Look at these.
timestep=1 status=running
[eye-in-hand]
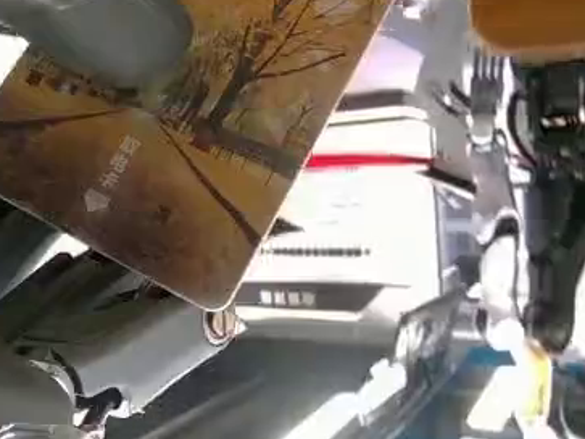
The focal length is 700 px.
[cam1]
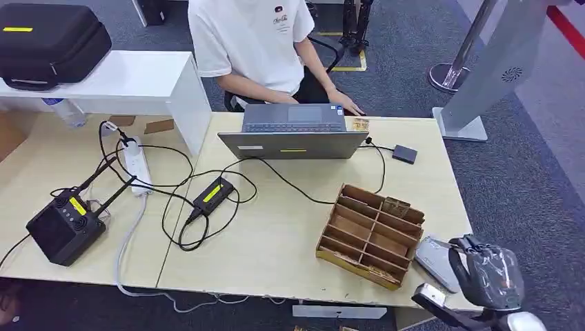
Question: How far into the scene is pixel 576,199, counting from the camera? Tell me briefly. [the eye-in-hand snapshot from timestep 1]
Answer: That's 6.7 ft.

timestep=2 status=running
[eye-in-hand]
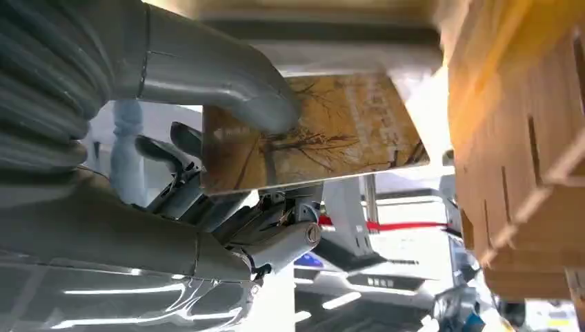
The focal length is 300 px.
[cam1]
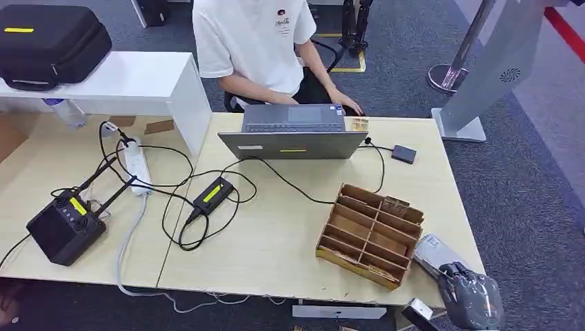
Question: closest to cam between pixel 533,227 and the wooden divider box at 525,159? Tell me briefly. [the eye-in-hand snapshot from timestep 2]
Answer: The wooden divider box at 525,159 is the nearer one.

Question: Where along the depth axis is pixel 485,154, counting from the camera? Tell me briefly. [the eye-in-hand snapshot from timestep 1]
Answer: Depth: 6.7 ft.

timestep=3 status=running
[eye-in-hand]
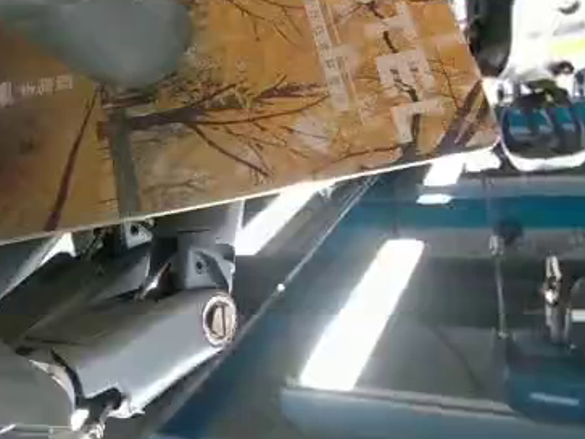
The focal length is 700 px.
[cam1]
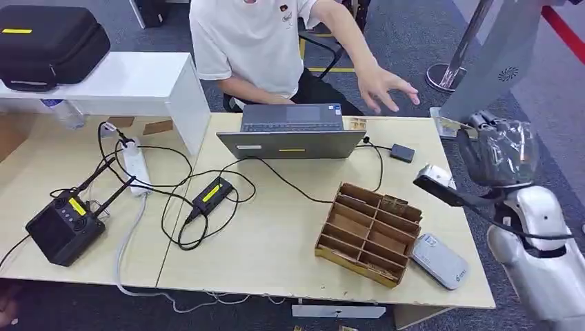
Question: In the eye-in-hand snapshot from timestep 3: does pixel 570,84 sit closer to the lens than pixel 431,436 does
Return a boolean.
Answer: true

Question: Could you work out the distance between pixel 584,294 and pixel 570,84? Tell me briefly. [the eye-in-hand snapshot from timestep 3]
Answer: approx 2.0 ft

